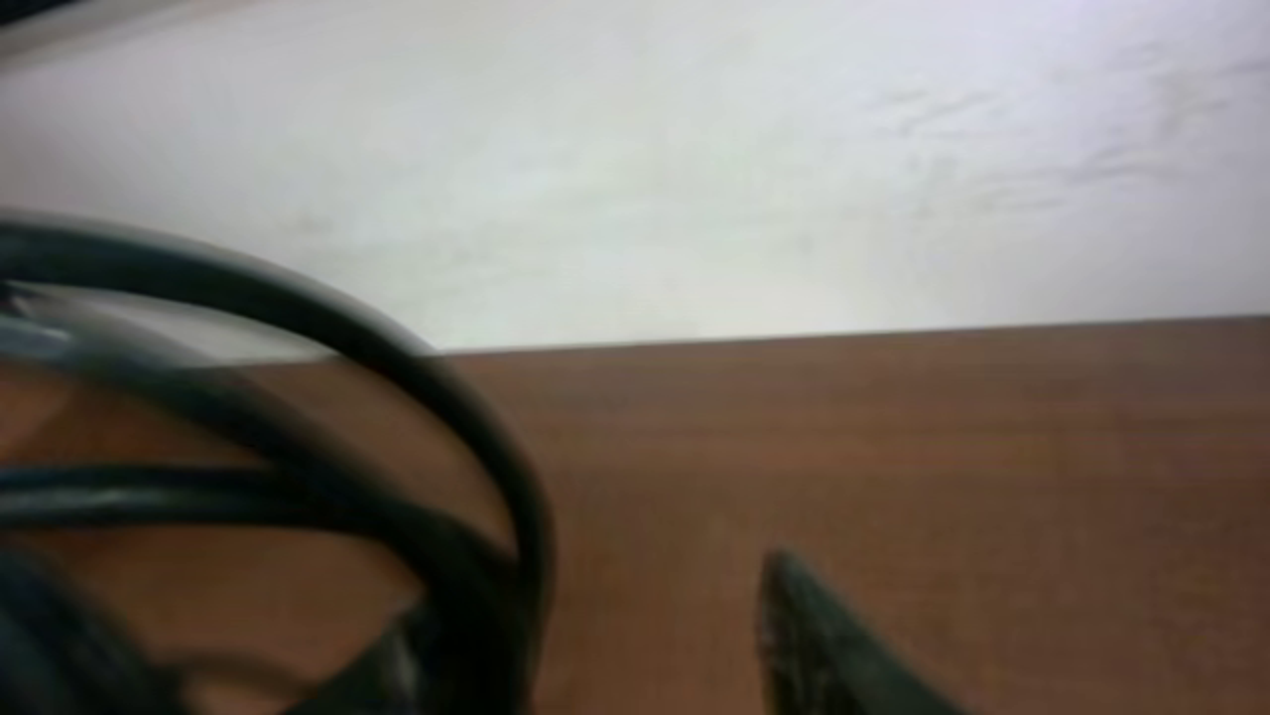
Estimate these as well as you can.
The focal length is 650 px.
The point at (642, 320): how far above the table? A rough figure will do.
1 in
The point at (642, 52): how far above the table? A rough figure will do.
10 in
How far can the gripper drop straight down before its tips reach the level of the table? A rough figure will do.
12 in
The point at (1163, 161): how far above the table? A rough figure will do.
5 in
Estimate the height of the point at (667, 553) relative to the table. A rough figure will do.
0 in
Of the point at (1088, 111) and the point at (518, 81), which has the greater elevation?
The point at (518, 81)
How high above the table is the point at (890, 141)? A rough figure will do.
7 in
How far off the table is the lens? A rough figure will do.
16 in
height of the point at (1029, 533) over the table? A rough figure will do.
0 in
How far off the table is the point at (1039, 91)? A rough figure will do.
8 in
